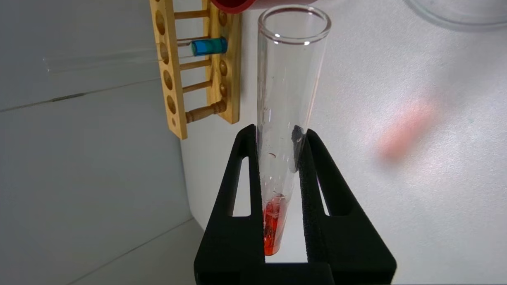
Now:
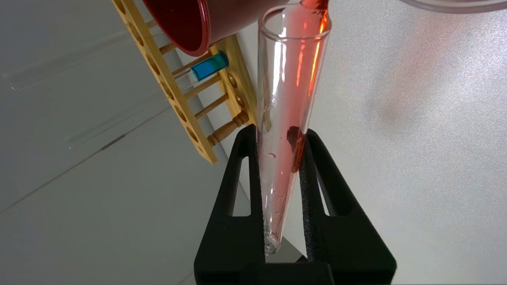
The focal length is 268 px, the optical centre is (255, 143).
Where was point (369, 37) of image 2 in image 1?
[365, 54]
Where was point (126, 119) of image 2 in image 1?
[92, 78]
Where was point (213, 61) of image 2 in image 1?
[211, 43]
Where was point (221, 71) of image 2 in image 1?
[214, 56]
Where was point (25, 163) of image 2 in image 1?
out of view
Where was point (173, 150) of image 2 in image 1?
[130, 126]
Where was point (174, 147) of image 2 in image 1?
[132, 123]
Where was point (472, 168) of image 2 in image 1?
[416, 177]
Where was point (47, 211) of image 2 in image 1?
out of view
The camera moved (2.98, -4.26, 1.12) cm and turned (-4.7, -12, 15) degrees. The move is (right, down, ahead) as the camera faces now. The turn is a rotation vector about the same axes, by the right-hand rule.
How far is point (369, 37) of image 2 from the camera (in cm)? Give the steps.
In image 1: (365, 54)
Lens distortion: small
Without the rotation = (365, 54) rotated by (4.7, 12, -15) degrees = (407, -20)
Disparity in y = -20 − 37 = -57 px
Pixels from centre = -20 − 143 = -163 px
Depth = (focal length × move down − pixels from centre × move ahead) ÷ disparity = (268 × (-4.26) − (-163) × 1.12) ÷ (-57) = (-1141.68 − (-182.56)) ÷ (-57) = -959.12 ÷ (-57) = 16.8 cm
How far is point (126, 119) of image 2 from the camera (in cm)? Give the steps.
In image 1: (92, 78)
Lens distortion: small
Without the rotation = (92, 78) rotated by (4.7, 12, -15) degrees = (146, 96)
Disparity in y = 96 − 119 = -23 px
Pixels from centre = 96 − 143 = -47 px
Depth = (focal length × move down − pixels from centre × move ahead) ÷ disparity = (268 × (-4.26) − (-47) × 1.12) ÷ (-23) = (-1141.68 − (-52.64)) ÷ (-23) = -1089.04 ÷ (-23) = 47.3 cm
